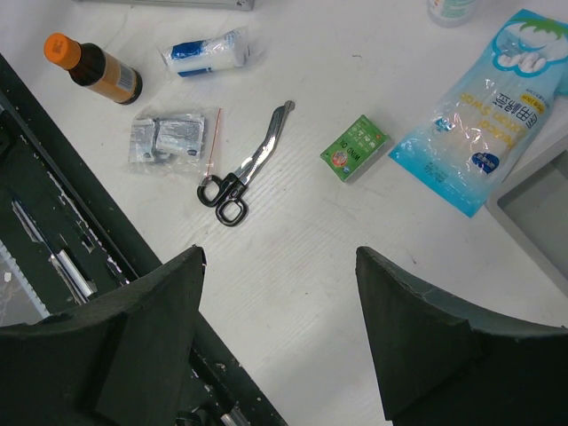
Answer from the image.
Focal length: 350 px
After mirroring the image top-to-bottom, is the grey tray at column 529, row 204 on the right or left side? right
Nudging the white bottle at column 446, row 12 so it sits further from the image's vertical centre line means moving it which way, left or right? right
Is it true that the part of the grey tray at column 529, row 204 is anywhere but the right half of the image? no
